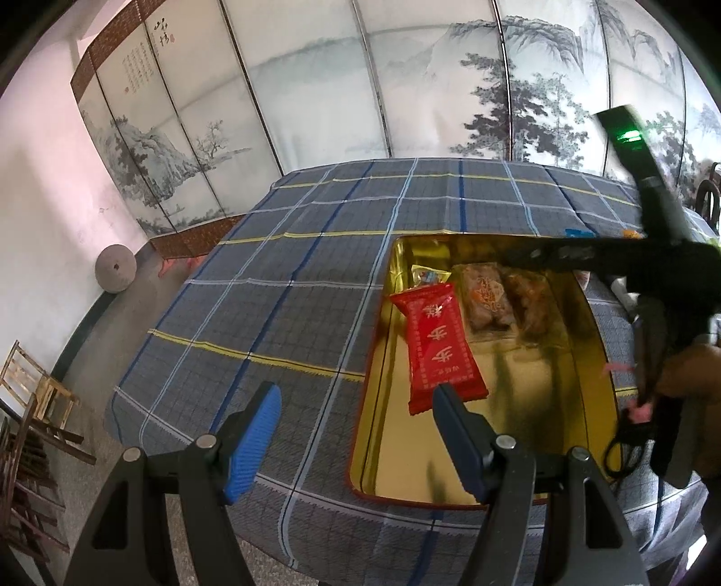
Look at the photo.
Question: The point at <535, 168> is how far from the camera, in mm?
Answer: 461 millimeters

Question: what's the gap in depth from the point at <187, 378> to the point at <210, 195>
Answer in mm.
Answer: 1054 millimeters

Question: hey which is further back, the point at <313, 354> or the point at <338, 150>
Answer: the point at <338, 150>

Question: From this vantage point, how far off is the point at <441, 195>, in mm?
Answer: 421 millimeters

Question: Roughly how far is the point at <441, 195> from the point at <313, 354> in the actual scene, in mm?
Answer: 341 millimeters

Question: How far into the scene is the point at <299, 163>, counting from the camera, in mm?
Answer: 1099 millimeters

